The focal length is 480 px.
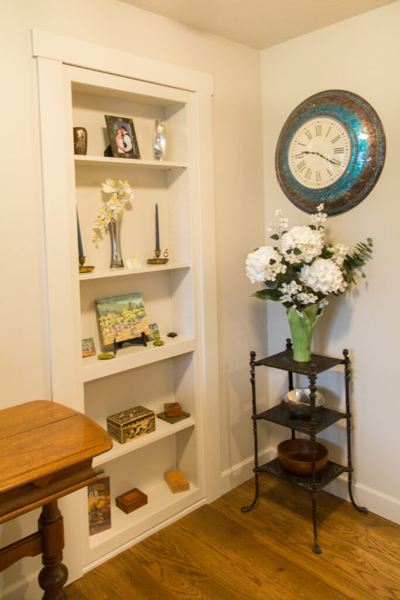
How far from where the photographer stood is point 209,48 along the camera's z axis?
7.95 ft

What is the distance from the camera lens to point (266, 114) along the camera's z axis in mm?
2729

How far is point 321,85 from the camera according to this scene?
245cm

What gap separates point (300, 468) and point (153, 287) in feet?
3.83

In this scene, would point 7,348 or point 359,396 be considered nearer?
point 7,348

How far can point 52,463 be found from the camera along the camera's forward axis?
1354 mm

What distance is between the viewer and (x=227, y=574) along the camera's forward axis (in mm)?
2059

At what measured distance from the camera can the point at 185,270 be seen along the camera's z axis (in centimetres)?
246

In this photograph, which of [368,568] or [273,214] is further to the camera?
[273,214]

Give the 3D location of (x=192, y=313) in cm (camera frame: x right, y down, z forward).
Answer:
(-4, 7, 246)

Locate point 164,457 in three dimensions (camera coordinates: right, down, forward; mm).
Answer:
(-196, 862, 2623)

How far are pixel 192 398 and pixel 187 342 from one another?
1.05ft

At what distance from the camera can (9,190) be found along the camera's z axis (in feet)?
5.89

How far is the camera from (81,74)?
194 cm

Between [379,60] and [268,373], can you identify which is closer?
[379,60]

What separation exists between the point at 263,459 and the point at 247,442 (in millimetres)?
211

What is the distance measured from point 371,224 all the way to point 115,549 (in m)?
1.95

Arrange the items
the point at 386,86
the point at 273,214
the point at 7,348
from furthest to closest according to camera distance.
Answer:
the point at 273,214
the point at 386,86
the point at 7,348

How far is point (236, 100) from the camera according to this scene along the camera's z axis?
8.50 ft

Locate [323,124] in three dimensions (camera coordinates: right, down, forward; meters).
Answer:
(0.62, -0.89, 2.42)

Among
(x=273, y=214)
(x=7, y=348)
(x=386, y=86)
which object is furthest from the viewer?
(x=273, y=214)

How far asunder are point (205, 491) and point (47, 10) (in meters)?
2.34

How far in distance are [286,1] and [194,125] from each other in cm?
66
